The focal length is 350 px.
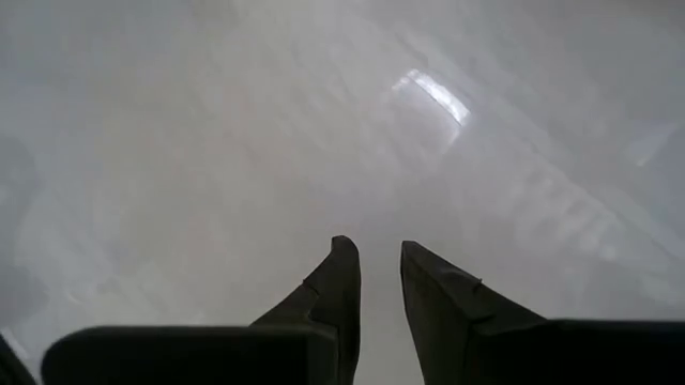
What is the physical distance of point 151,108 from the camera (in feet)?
0.769

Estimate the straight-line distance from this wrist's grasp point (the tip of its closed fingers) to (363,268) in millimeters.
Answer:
99

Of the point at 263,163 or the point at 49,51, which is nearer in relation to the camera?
the point at 263,163

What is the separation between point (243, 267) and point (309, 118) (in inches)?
4.08

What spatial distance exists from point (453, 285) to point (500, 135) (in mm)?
142

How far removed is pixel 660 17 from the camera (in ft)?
0.577

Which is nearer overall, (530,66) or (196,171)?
(530,66)

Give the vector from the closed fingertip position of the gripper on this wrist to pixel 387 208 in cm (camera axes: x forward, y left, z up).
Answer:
(9.3, -1.3, 1.0)

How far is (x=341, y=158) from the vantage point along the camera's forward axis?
20.8 cm

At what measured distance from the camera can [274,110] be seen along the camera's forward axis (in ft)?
0.711

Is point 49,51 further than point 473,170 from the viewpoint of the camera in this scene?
Yes

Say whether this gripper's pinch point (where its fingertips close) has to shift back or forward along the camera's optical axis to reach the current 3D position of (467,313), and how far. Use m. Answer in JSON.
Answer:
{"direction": "back", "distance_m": 0.048}

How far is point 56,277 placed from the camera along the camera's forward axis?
248 mm

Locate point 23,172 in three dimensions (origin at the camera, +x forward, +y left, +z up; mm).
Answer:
(255, 243, 15)

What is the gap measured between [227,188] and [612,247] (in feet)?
0.731

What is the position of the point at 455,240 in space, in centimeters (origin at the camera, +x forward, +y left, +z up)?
(19.4, -6.1, -2.6)

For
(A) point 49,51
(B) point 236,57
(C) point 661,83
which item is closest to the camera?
(C) point 661,83

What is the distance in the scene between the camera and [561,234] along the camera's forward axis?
0.602 ft

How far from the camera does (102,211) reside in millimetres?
241

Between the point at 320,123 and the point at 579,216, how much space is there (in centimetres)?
15.3

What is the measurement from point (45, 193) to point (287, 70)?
0.668 ft

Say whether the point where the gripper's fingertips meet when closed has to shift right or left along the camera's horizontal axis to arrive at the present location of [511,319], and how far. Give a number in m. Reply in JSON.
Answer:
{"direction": "right", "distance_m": 0.018}

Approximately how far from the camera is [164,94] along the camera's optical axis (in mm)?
233

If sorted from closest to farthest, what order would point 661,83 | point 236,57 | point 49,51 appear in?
point 661,83
point 236,57
point 49,51

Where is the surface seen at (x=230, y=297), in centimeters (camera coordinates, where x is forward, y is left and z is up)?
(22.1, 7.5, -6.7)

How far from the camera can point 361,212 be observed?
0.673ft

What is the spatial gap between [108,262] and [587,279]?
30.0 cm
